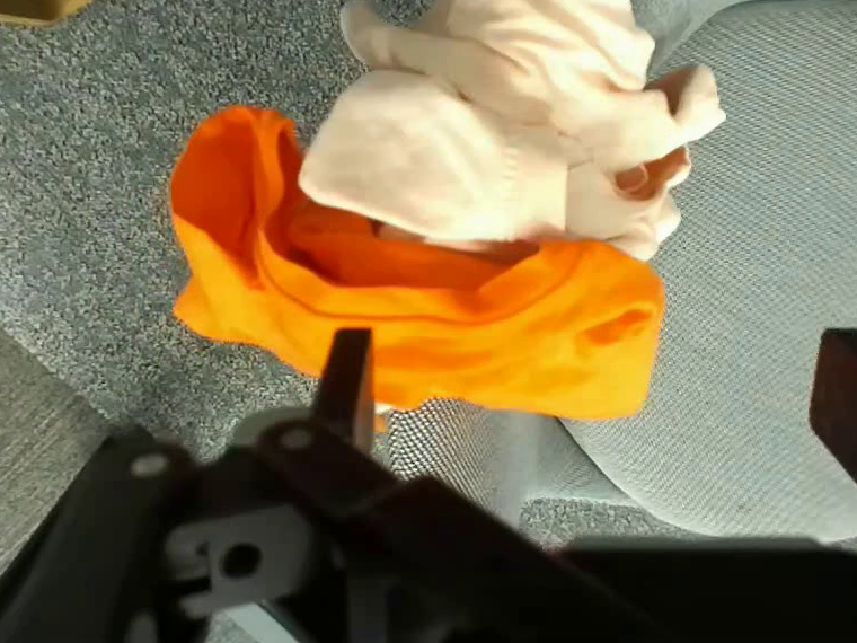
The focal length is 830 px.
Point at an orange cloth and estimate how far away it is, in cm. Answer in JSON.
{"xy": [524, 334], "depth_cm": 26.2}
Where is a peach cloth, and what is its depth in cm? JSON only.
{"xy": [475, 142], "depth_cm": 24.5}
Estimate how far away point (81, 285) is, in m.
1.10
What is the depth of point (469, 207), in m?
0.25
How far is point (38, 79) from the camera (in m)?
1.05
